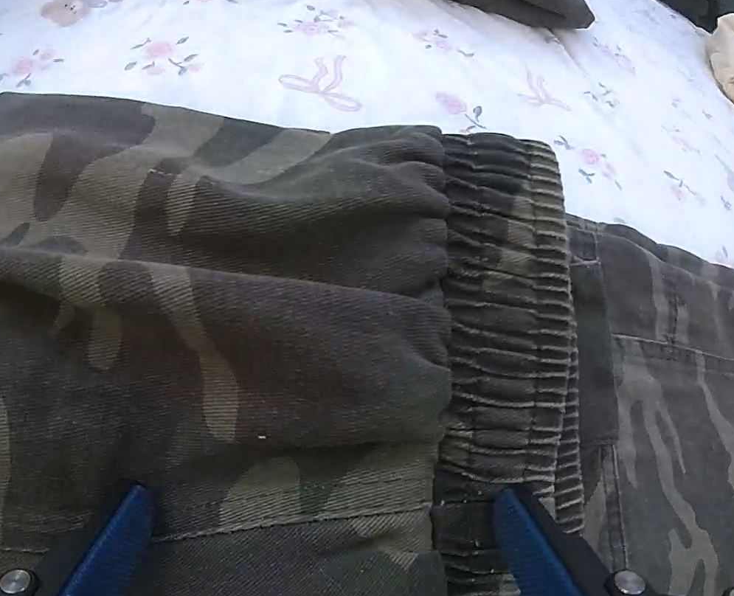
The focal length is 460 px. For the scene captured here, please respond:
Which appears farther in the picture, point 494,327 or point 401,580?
point 494,327

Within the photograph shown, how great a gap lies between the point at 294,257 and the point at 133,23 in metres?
0.25

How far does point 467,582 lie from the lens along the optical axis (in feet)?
0.34

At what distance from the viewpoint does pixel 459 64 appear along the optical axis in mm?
283

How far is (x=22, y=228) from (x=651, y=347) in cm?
24.4

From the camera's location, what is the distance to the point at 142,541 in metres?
0.08

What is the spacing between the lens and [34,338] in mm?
96

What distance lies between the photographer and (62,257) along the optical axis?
0.10m

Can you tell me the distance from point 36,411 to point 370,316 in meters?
0.09

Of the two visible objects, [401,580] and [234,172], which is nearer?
[401,580]

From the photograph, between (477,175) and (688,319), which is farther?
(688,319)

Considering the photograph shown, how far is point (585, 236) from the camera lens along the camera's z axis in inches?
7.58

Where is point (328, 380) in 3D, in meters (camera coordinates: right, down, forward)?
(-0.009, 0.020, 0.108)

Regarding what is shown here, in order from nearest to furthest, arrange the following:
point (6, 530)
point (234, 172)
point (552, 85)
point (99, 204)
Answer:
point (6, 530) → point (99, 204) → point (234, 172) → point (552, 85)

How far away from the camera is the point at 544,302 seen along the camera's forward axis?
0.417ft

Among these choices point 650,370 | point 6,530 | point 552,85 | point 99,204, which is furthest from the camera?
point 552,85

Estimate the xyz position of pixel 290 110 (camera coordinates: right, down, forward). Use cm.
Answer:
(-3.7, -9.9, 22.1)

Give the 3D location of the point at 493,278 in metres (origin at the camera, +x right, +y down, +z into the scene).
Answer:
(0.037, -0.006, 0.130)

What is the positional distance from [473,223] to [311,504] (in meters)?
0.09

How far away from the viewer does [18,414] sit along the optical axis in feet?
0.29

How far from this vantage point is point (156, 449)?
9.9cm

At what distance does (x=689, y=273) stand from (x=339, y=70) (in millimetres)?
229

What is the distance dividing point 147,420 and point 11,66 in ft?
0.88
